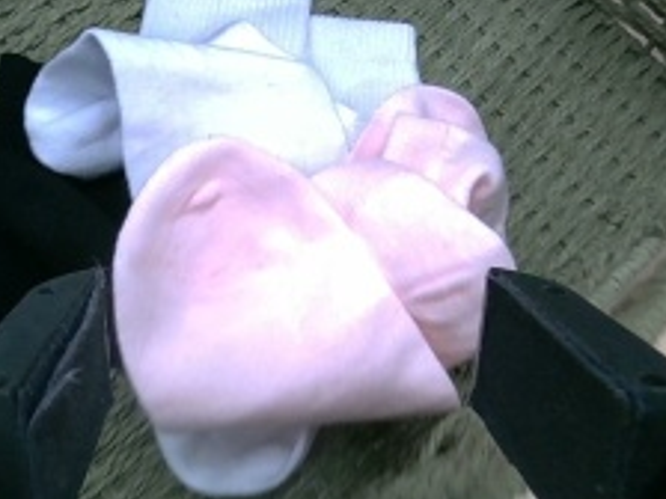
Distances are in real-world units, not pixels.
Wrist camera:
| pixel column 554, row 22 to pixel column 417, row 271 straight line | 20.0 centimetres |
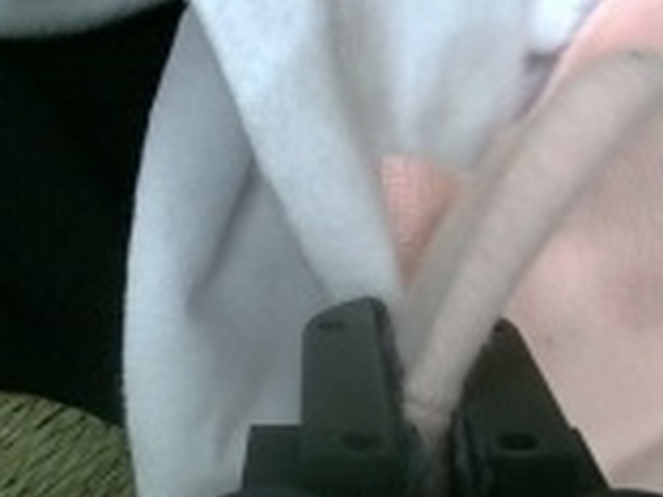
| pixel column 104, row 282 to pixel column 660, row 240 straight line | 8.7 centimetres |
